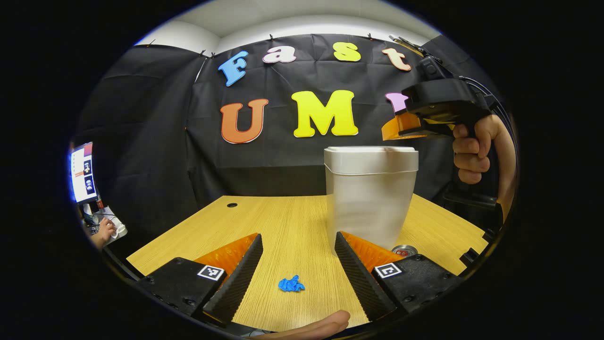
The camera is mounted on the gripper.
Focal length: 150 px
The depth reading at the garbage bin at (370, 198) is 0.244 metres.
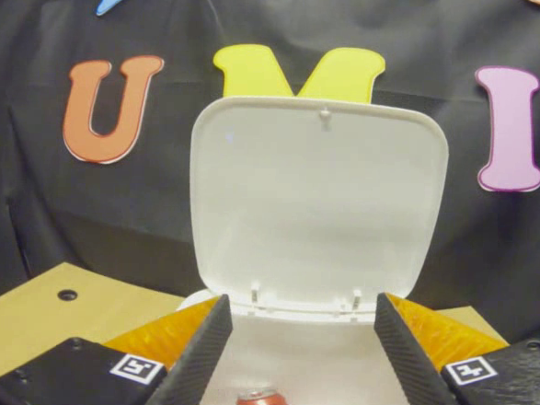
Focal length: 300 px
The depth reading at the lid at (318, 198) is 0.208 metres.
